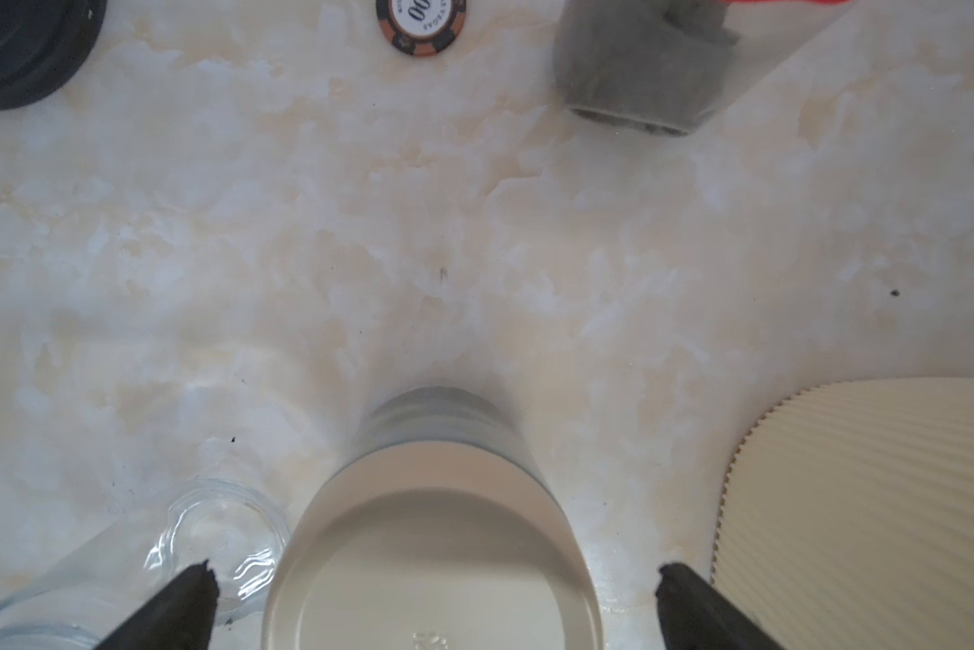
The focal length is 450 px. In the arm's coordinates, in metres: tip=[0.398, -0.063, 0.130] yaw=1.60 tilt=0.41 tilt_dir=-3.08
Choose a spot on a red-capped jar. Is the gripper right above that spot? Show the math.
Red-capped jar: pixel (644, 48)
Going straight down, the gripper lands at: (439, 573)
Gap right in the image: about 0.060 m
Gap up in the image: about 0.124 m
Image right, in the arm's axes = (cos(yaw), sin(yaw)) = (cos(1.60), sin(1.60)) = (-0.029, 1.000)
Image up, in the arm's axes = (-sin(yaw), cos(yaw)) = (-1.000, -0.029)
Move = gap right * image right + gap up * image up = 0.060 * (-0.029, 1.000) + 0.124 * (-1.000, -0.029) = (-0.126, 0.056) m
Target = tip + move = (0.398, -0.063) + (-0.126, 0.056) = (0.272, -0.007) m
Distance to move = sqrt((-0.126)^2 + 0.056^2) = 0.138 m
Lined up (within 0.02 m)? 0.138 >= 0.02, so no
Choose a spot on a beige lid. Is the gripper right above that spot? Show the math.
Beige lid: pixel (432, 636)
Going straight down, the gripper lands at: (439, 573)
Gap right in the image: about -0.001 m
Gap up in the image: about -0.015 m
Image right, in the arm's axes = (cos(yaw), sin(yaw)) = (cos(1.60), sin(1.60)) = (-0.029, 1.000)
Image up, in the arm's axes = (-sin(yaw), cos(yaw)) = (-1.000, -0.029)
Move = gap right * image right + gap up * image up = -0.001 * (-0.029, 1.000) + (-0.015) * (-1.000, -0.029) = (0.015, -0.001) m
Target = tip + move = (0.398, -0.063) + (0.015, -0.001) = (0.413, -0.064) m
Distance to move = sqrt(0.015^2 + (-0.001)^2) = 0.015 m
Lined up (within 0.02 m)? 0.015 < 0.02, so yes
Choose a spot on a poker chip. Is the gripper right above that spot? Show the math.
Poker chip: pixel (419, 3)
Going straight down, the gripper lands at: (439, 573)
Gap right in the image: about -0.009 m
Gap up in the image: about 0.181 m
Image right, in the arm's axes = (cos(yaw), sin(yaw)) = (cos(1.60), sin(1.60)) = (-0.029, 1.000)
Image up, in the arm's axes = (-sin(yaw), cos(yaw)) = (-1.000, -0.029)
Move = gap right * image right + gap up * image up = -0.009 * (-0.029, 1.000) + 0.181 * (-1.000, -0.029) = (-0.181, -0.014) m
Target = tip + move = (0.398, -0.063) + (-0.181, -0.014) = (0.217, -0.077) m
Distance to move = sqrt((-0.181)^2 + (-0.014)^2) = 0.182 m
Lined up (within 0.02 m)? 0.182 >= 0.02, so no
